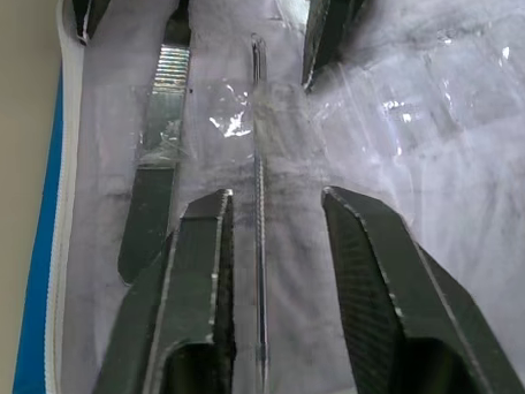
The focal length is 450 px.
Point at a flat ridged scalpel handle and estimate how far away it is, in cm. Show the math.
Pixel: (156, 171)
Edges: (142, 136), (179, 143)
Apparent size = √((179 - 142)² + (143 - 136)²) = 38 px
Actual size ≈ 1.1 cm
Depth = focal length × actual size / apparent size = 450 × 1.1 / 38 = 13.0 cm
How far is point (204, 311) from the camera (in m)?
0.061
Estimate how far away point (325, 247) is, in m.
0.120
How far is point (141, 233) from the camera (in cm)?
11.6
